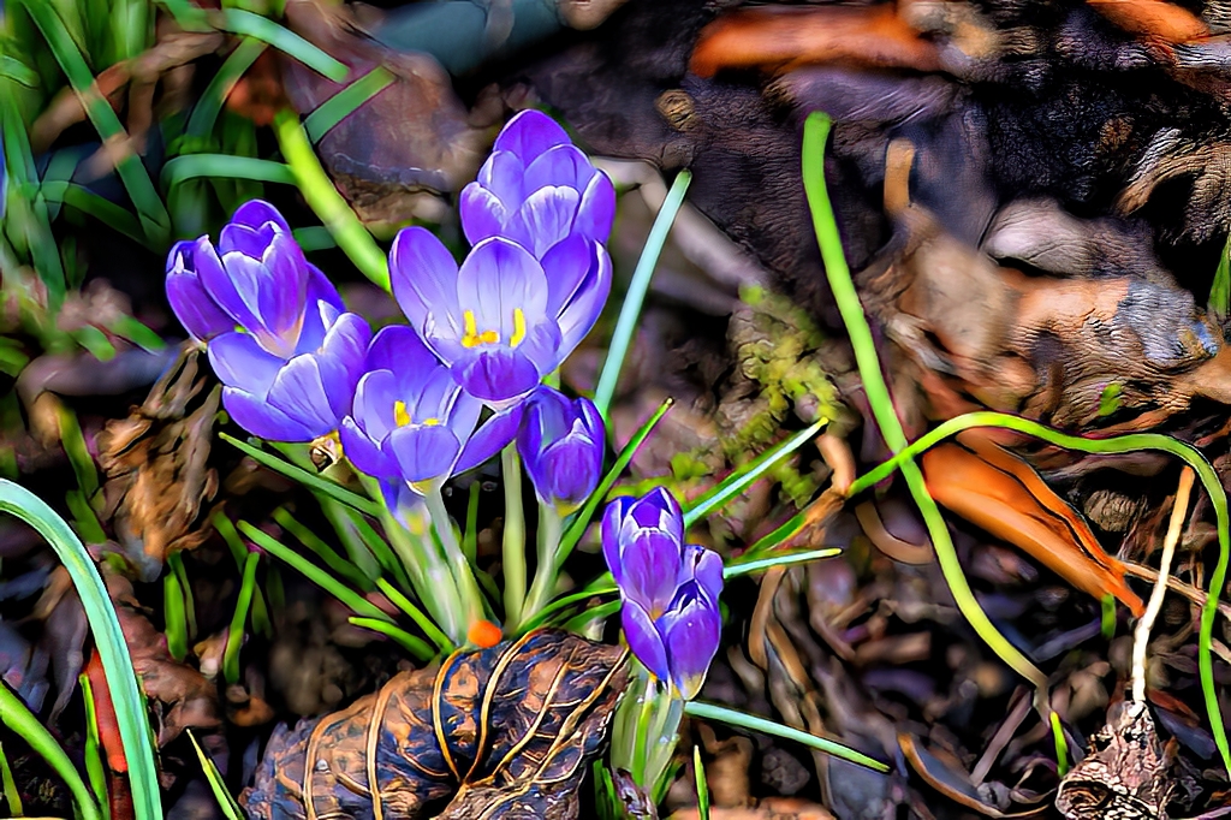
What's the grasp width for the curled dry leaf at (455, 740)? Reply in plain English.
3 cm
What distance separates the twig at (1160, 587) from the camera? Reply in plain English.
Approximately 31 cm.
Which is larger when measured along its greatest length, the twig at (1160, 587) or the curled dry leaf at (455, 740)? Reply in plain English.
The curled dry leaf is physically larger.
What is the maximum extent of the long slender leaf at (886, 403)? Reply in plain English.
close to 13 cm
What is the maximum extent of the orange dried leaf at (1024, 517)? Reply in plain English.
Around 6 cm long.
